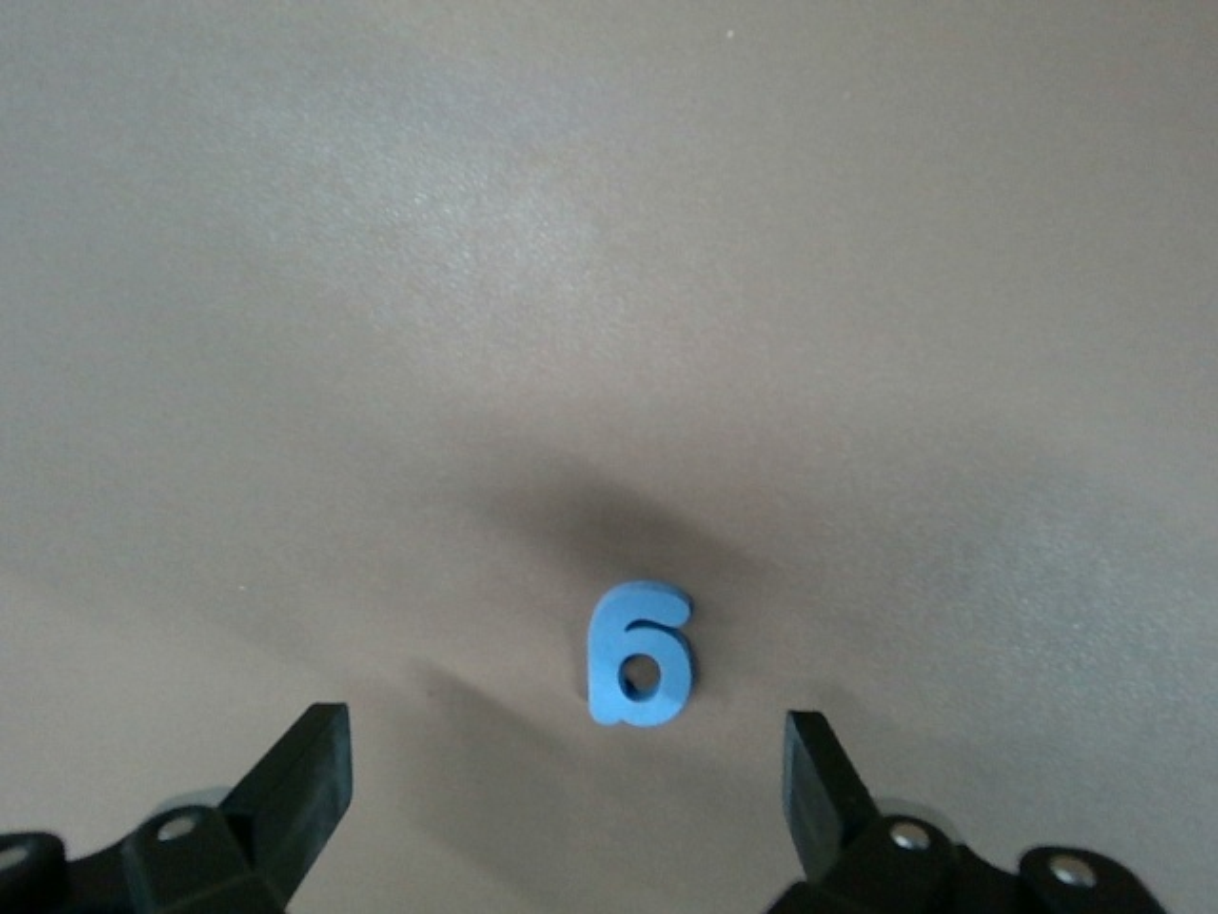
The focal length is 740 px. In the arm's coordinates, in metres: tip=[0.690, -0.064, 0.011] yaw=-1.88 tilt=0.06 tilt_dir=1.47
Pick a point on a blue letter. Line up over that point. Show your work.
Blue letter: at (642, 654)
Spot straight below the gripper: (576, 714)
Offset right in the picture ~ 0.017 m
Offset up in the picture ~ 0.016 m
Picture right, in the arm's axes = (cos(yaw), sin(yaw)) = (cos(-1.88), sin(-1.88)) = (-0.304, -0.953)
Picture up, in the arm's axes = (-sin(yaw), cos(yaw)) = (0.953, -0.304)
Move = offset right * picture right + offset up * picture up = 0.017 * (-0.304, -0.953) + 0.016 * (0.953, -0.304) = (0.010, -0.021) m
New position = tip + move = (0.690, -0.064) + (0.010, -0.021) = (0.700, -0.085) m
Length of the move = sqrt(0.010**2 + (-0.021)**2) = 0.023 m
Lined up before the move (within 0.02 m)? 0.023 >= 0.02, so no
